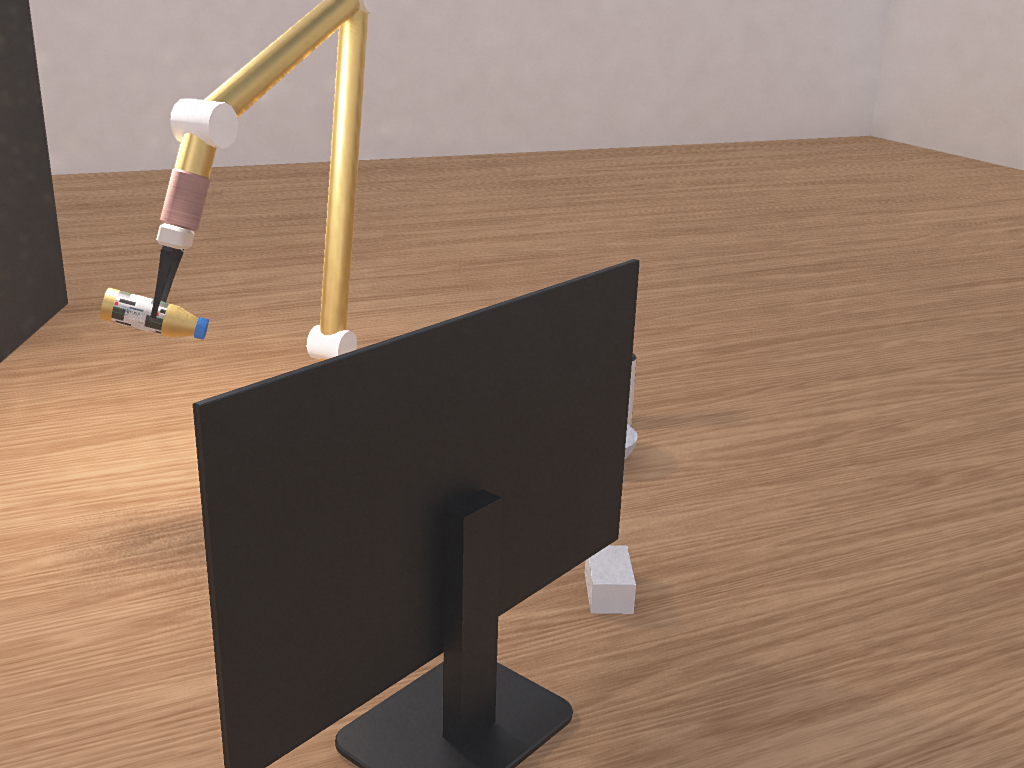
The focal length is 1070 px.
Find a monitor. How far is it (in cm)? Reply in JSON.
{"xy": [412, 526], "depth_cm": 99.3}
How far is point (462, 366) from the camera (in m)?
0.99
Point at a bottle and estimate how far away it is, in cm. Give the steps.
Pixel: (141, 314)
Opposite edges: (102, 302), (206, 329)
Apparent size = √((206 - 102)² + (329 - 302)²) = 107 px
Physical size ≈ 14.2 cm
Depth = focal length · physical size / apparent size = 1070 · 14.2 / 107 = 142.0 cm
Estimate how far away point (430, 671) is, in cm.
122.2
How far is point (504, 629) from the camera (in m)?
1.32
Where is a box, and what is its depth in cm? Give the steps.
Pixel: (610, 581)
Opposite edges: (586, 579), (634, 579)
Apparent size = 634 - 586 = 48 px
Physical size ≈ 6.1 cm
Depth = focal length · physical size / apparent size = 1070 · 6.1 / 48 = 136.0 cm
